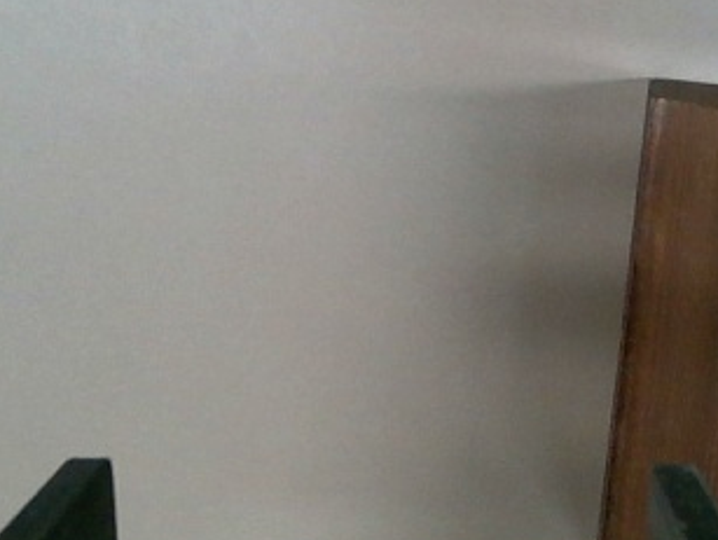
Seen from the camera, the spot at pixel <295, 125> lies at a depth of 59.3 centimetres.
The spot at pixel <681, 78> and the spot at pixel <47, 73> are 41.3 centimetres apart.
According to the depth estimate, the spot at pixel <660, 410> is 51.1 centimetres from the camera.
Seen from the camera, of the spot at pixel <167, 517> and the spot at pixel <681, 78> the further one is the spot at pixel <167, 517>.
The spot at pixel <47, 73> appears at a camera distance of 59.6 centimetres.
